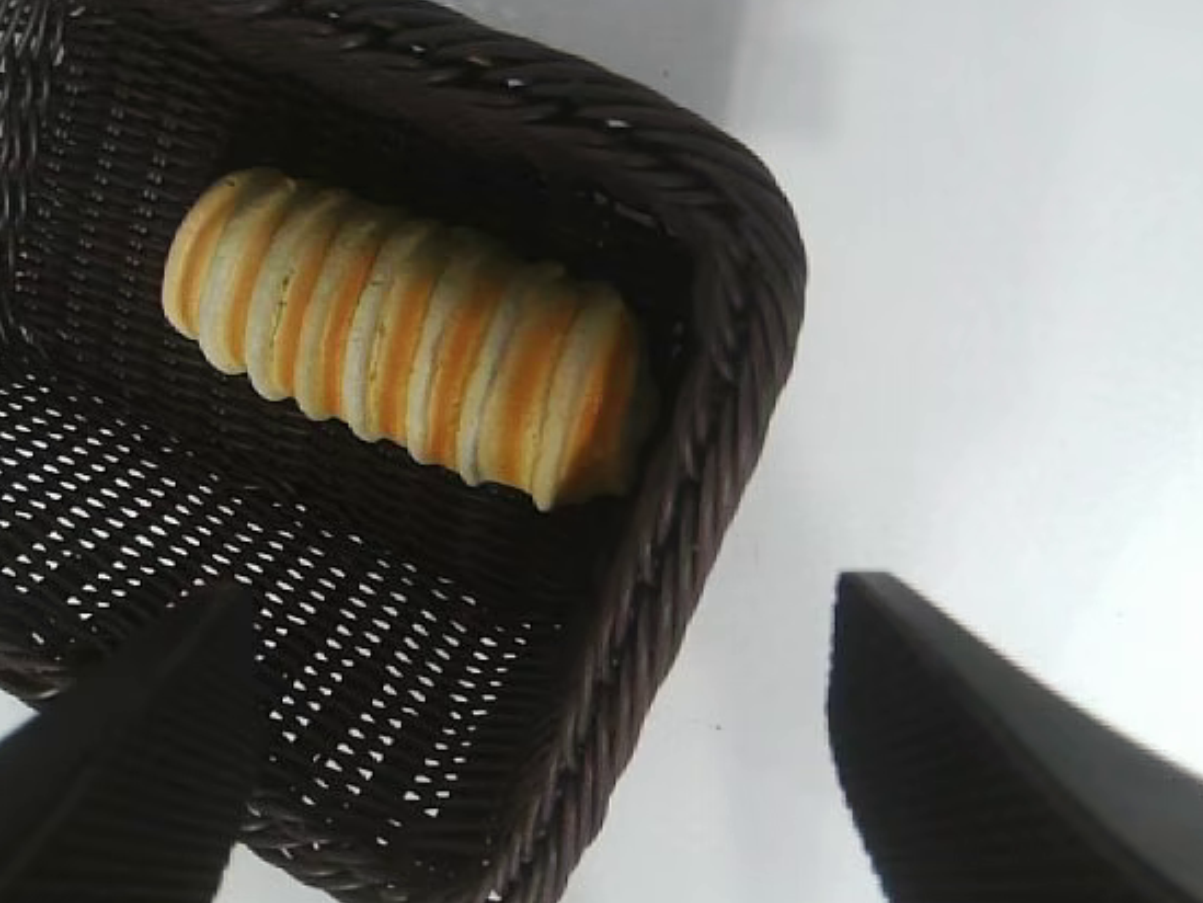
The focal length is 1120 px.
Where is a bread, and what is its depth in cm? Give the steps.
Position in the image: (454, 351)
Opposite edges: (176, 235), (648, 430)
Apparent size = √((648 - 176)² + (430 - 235)²) = 511 px
True size ≈ 13.2 cm
Distance from the camera = focal length × true size / apparent size = 1120 × 13.2 / 511 = 28.9 cm
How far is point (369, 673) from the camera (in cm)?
29.3
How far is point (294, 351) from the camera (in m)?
0.282
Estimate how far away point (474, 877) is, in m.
0.229
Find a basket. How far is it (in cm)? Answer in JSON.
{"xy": [49, 51], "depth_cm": 33.8}
